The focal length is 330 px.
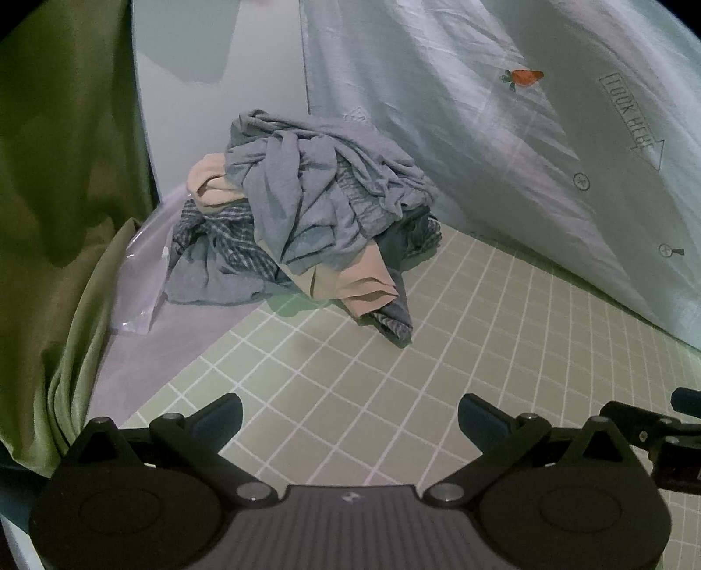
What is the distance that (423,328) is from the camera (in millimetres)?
363

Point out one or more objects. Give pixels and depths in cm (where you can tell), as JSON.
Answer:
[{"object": "olive-green curtain", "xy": [57, 197]}, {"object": "grey-blue crumpled garment", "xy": [306, 193], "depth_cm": 31.9}, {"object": "carrot", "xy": [523, 77], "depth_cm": 32.3}, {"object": "green grid mat", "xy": [438, 350], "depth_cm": 33.9}]

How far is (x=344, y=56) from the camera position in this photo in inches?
18.27

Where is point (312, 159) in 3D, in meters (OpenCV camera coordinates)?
(-0.042, -0.179, 0.332)

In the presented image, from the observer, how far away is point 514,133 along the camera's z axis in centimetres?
38.2

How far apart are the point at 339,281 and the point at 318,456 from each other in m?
0.193

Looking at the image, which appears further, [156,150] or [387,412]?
[156,150]

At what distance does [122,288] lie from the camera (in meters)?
0.352

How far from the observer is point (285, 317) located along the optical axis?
0.364 meters

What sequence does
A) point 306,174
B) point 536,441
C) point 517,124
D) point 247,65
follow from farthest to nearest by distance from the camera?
1. point 247,65
2. point 517,124
3. point 306,174
4. point 536,441

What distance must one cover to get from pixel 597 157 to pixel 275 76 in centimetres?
58.4

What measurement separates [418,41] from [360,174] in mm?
274

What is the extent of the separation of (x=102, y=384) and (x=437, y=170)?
1.909 ft

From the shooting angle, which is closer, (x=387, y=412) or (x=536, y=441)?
(x=536, y=441)

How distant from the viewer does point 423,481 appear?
0.776ft

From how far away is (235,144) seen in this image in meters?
0.395

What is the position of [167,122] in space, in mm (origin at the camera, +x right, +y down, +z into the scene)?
(-290, -315, 391)

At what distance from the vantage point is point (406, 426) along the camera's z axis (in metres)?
0.274
